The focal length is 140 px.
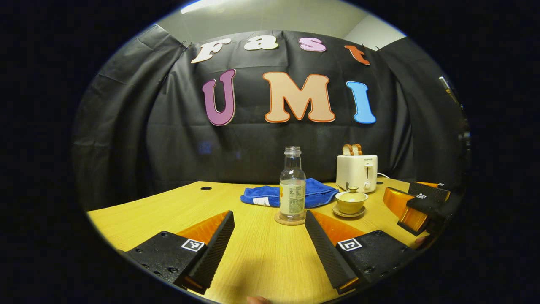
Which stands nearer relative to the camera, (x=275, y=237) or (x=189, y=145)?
(x=275, y=237)

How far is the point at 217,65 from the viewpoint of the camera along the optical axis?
0.655 metres

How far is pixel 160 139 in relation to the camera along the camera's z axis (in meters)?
0.647

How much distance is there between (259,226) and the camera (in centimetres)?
29.0

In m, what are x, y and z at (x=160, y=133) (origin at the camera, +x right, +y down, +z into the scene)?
(-0.685, -0.151, 0.647)

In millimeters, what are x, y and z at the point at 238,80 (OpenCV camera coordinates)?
(-166, -469, 635)

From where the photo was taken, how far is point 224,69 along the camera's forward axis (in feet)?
2.141

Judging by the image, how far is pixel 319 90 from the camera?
59.6cm

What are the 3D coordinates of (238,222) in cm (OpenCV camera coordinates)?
(-8.0, 20.2, 30.6)

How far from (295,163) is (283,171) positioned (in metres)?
0.038

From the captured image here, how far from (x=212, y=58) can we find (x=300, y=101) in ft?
2.388

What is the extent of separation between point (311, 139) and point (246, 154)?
0.345 m

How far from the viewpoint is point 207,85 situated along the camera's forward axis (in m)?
0.668

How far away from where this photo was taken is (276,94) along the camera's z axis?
618 mm

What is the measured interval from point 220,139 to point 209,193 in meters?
0.332

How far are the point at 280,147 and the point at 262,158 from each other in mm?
115

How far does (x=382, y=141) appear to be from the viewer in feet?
1.912

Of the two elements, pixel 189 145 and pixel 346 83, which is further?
pixel 189 145

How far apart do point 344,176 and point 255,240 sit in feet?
1.446

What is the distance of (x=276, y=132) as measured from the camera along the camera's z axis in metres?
0.662
